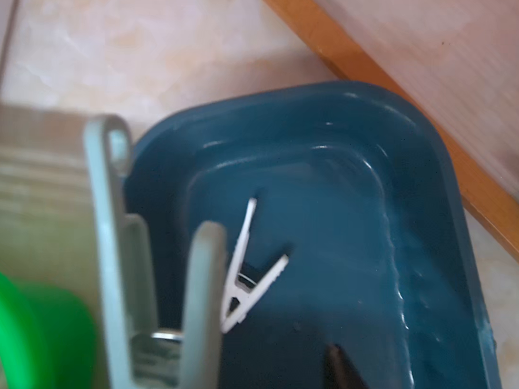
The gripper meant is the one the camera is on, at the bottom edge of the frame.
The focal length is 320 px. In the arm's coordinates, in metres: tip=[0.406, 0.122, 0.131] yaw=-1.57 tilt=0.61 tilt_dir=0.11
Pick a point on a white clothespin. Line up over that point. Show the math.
White clothespin: pixel (239, 291)
Spot straight below the gripper: (274, 294)
Error right in the image ≈ -0.022 m
Error up in the image ≈ 0.002 m
Image right, in the arm's axes = (cos(yaw), sin(yaw)) = (cos(-1.57), sin(-1.57)) = (0.001, -1.000)
Image up, in the arm's axes = (-sin(yaw), cos(yaw)) = (1.000, 0.001)
Move = error right * image right + error up * image up = -0.022 * (0.001, -1.000) + 0.002 * (1.000, 0.001) = (0.002, 0.022) m
New position = tip + move = (0.406, 0.122) + (0.002, 0.022) = (0.408, 0.144) m
Distance to move = sqrt(0.002^2 + 0.022^2) = 0.022 m
Lined up already (within 0.02 m)? 0.022 >= 0.02, so no
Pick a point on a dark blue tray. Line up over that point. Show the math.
Dark blue tray: pixel (340, 159)
Spot straight below the gripper: (274, 294)
Error right in the image ≈ 0.044 m
Error up in the image ≈ 0.083 m
Image right, in the arm's axes = (cos(yaw), sin(yaw)) = (cos(-1.57), sin(-1.57)) = (0.001, -1.000)
Image up, in the arm's axes = (-sin(yaw), cos(yaw)) = (1.000, 0.001)
Move = error right * image right + error up * image up = 0.044 * (0.001, -1.000) + 0.083 * (1.000, 0.001) = (0.083, -0.044) m
New position = tip + move = (0.406, 0.122) + (0.083, -0.044) = (0.489, 0.078) m
Distance to move = sqrt(0.083^2 + (-0.044)^2) = 0.094 m
Lined up already (within 0.02 m)? 0.094 >= 0.02, so no
